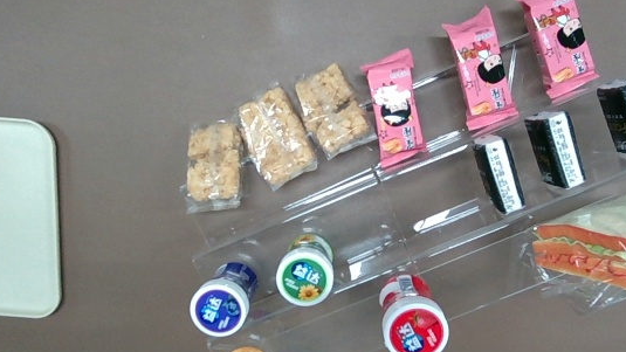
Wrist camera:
How much is the width of the green lid at x=305, y=273 (cm)? Answer in a sentence.
The real-world width of the green lid at x=305, y=273 is close to 5.5 cm.
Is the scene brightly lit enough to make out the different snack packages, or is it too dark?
It is lit well enough to make out the different packages.
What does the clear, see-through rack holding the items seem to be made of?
It seems to be made of transparent plastic, such as acrylic.
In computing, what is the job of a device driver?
It lets the operating system communicate with a piece of hardware.
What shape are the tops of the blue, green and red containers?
Their tops are round.
